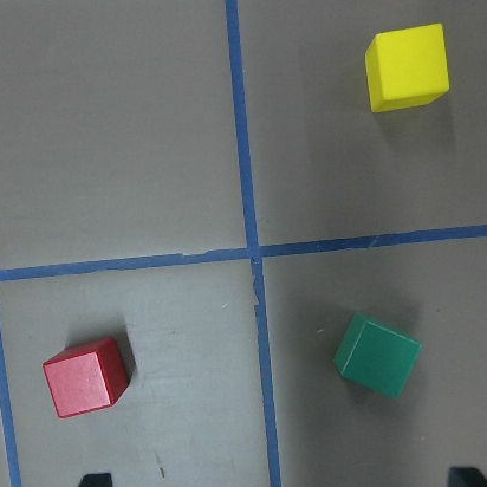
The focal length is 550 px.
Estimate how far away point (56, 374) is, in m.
0.448
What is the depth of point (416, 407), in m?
0.488
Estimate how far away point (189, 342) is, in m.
0.490
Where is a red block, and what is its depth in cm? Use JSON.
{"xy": [86, 378], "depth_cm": 44.8}
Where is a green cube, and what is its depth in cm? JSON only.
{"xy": [376, 357], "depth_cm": 43.3}
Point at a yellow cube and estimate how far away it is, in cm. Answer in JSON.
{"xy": [404, 59], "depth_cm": 41.0}
